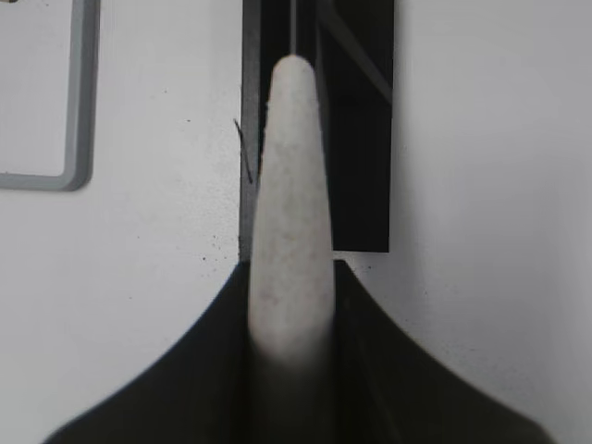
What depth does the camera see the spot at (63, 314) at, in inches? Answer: Somewhere near 10.3 in.
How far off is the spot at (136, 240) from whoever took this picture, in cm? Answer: Estimated at 25.4 cm.
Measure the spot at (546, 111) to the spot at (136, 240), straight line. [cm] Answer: Around 22.4 cm.
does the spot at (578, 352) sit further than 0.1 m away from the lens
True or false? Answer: True
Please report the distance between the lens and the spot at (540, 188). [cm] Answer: Estimated at 22.7 cm.
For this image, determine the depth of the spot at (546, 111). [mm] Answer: About 225 mm from the camera.
